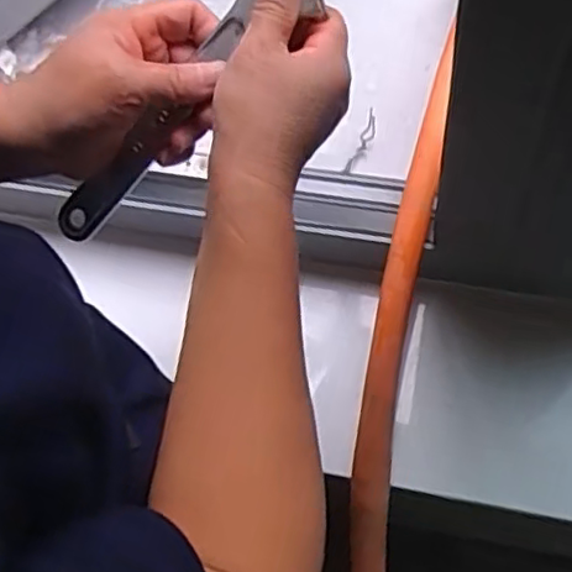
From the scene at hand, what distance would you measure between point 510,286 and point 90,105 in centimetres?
39.4

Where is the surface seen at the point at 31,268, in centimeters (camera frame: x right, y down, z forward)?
(-10.9, -0.8, 32.5)

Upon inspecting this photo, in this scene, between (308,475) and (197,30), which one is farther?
(197,30)

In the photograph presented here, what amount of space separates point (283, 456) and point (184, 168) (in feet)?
1.276

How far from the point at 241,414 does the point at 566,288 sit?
1.210 feet

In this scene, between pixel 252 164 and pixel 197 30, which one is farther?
pixel 197 30

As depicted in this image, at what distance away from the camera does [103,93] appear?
376mm

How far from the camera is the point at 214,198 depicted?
351 millimetres

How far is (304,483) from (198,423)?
5.6 cm

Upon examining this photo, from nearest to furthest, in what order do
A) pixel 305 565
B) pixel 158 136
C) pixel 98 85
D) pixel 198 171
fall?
pixel 305 565 → pixel 98 85 → pixel 158 136 → pixel 198 171

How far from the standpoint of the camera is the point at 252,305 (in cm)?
34.5

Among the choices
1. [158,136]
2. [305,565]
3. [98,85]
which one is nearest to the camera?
[305,565]

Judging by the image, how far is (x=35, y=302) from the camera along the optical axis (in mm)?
300

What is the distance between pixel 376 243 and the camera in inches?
23.82

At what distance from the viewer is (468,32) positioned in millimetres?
386

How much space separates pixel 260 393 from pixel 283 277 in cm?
5.5

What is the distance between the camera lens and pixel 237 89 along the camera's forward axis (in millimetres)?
350

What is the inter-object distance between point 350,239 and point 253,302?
0.275m

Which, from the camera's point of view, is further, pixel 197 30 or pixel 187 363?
pixel 197 30

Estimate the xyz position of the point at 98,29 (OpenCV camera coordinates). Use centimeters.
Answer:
(-9.6, -13.2, 37.8)

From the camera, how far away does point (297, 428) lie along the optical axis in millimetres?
346

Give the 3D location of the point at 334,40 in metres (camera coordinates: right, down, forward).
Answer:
(0.025, -0.129, 0.377)

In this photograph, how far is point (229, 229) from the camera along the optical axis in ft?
1.129
